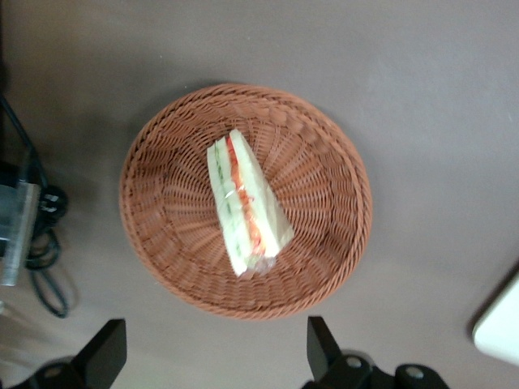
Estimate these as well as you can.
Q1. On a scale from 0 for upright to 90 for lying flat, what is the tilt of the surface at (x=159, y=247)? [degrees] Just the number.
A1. 31

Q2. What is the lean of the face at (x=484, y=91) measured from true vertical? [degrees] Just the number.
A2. 90

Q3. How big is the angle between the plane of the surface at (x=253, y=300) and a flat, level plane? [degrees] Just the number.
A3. 59

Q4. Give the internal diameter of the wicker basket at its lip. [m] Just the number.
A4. 0.272

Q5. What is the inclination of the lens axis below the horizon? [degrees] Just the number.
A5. 69

